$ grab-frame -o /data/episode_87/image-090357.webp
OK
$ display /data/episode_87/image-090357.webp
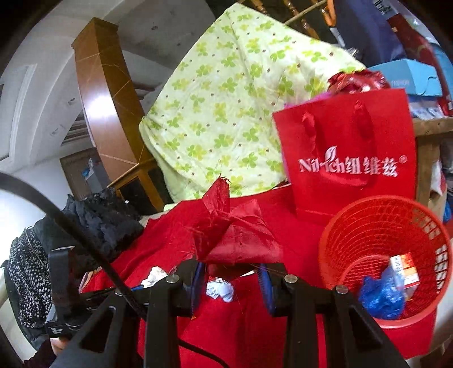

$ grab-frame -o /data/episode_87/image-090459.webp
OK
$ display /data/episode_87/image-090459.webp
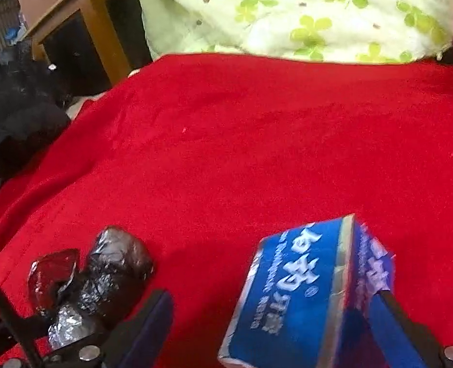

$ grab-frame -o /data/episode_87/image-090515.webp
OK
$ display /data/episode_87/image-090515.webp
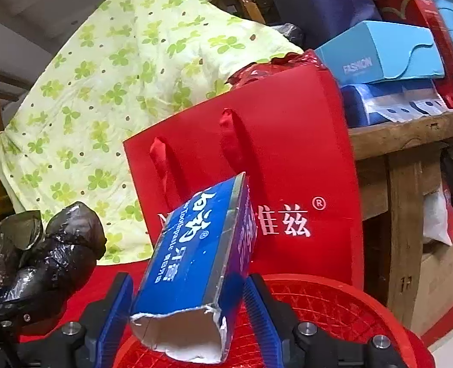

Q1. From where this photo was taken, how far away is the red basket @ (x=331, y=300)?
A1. I'd estimate 8.3 inches.

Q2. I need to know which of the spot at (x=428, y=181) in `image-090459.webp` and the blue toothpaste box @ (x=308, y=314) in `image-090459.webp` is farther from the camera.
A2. The spot at (x=428, y=181) in `image-090459.webp` lies farther out.

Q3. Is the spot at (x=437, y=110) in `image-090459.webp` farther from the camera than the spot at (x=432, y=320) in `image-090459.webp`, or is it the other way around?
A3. the spot at (x=437, y=110) in `image-090459.webp`

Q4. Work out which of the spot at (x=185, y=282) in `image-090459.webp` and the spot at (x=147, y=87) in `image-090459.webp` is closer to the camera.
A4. The closer one is the spot at (x=185, y=282) in `image-090459.webp`.

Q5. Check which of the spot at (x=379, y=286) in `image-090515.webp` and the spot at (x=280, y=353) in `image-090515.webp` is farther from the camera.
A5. It would be the spot at (x=379, y=286) in `image-090515.webp`.

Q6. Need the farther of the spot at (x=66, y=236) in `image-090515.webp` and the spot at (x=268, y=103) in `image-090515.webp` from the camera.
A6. the spot at (x=268, y=103) in `image-090515.webp`

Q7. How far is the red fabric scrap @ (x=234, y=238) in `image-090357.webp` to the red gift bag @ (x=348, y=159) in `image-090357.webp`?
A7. Around 13.5 inches, point to point.

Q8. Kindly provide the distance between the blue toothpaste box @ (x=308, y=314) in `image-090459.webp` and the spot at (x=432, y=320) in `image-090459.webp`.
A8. Estimated: 3.2 inches.

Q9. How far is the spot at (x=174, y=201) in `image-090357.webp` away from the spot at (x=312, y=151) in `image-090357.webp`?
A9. Just about 45.4 inches.

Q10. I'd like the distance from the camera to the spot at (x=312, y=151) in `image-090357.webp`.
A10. 14.4 inches from the camera.

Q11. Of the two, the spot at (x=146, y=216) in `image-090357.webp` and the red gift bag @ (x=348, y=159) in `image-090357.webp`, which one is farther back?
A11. My answer is the spot at (x=146, y=216) in `image-090357.webp`.

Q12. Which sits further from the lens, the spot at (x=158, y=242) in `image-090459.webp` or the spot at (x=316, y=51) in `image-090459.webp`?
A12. It's the spot at (x=316, y=51) in `image-090459.webp`.

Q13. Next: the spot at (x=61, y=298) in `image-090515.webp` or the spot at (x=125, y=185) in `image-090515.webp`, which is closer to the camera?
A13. It looks like the spot at (x=61, y=298) in `image-090515.webp` is nearer.

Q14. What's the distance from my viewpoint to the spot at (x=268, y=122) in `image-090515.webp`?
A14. Estimated at 10.1 inches.

